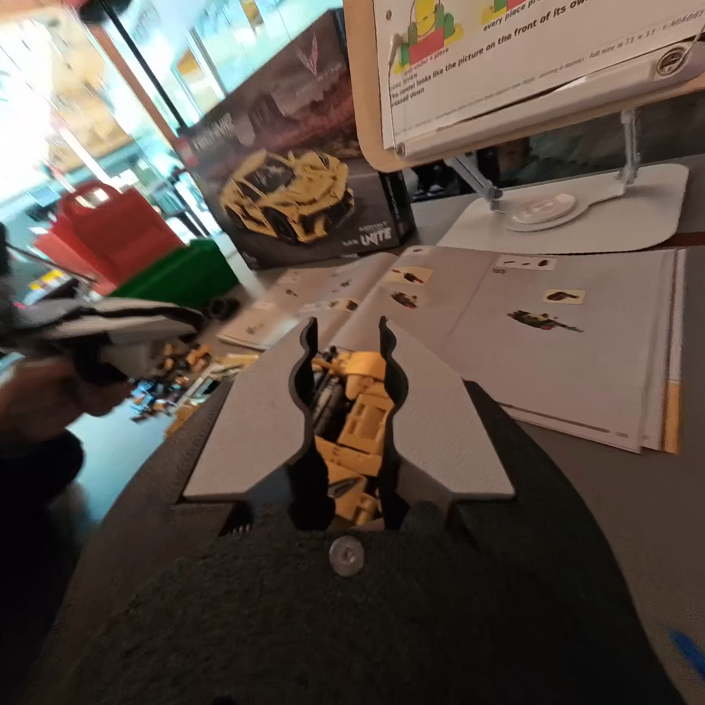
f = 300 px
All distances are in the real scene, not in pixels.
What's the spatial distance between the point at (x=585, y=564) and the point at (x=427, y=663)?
0.034 m.

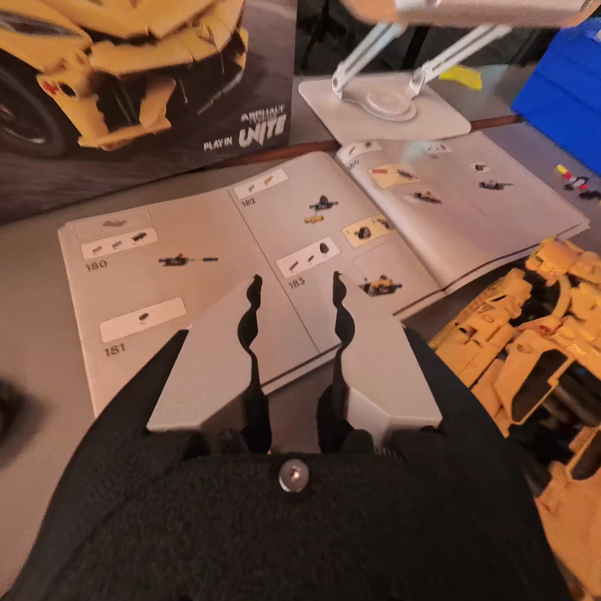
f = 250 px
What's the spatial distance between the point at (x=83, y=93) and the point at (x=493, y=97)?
0.589 m.

